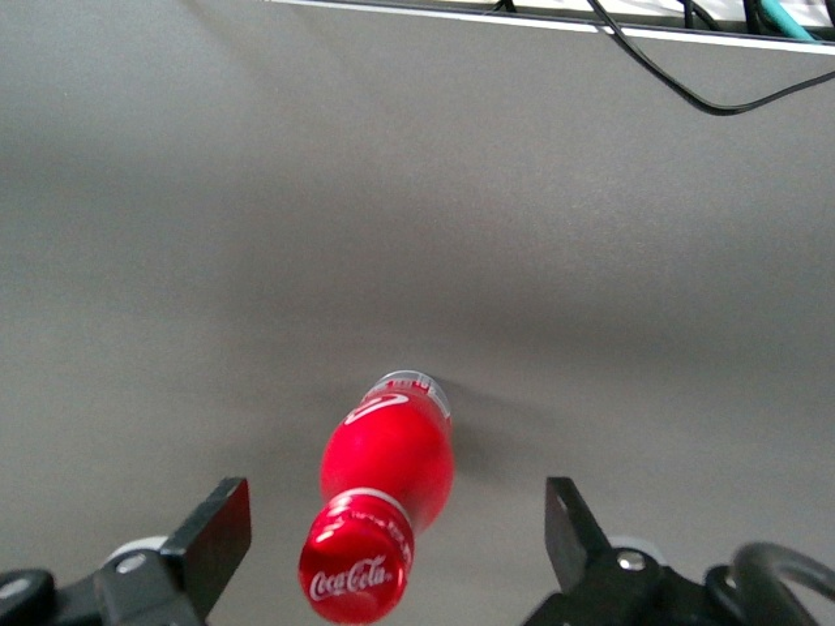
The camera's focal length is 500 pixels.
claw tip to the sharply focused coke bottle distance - 0.8cm.
